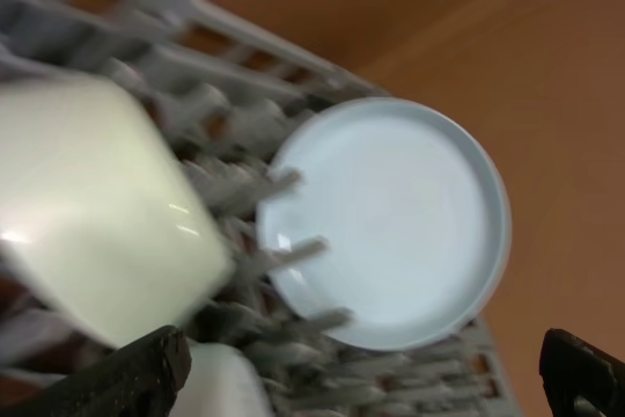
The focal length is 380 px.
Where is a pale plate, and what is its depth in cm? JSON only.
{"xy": [401, 196], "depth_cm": 29.8}
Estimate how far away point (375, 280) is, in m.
0.29
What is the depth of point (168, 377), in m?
0.09
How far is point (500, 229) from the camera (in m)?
0.27
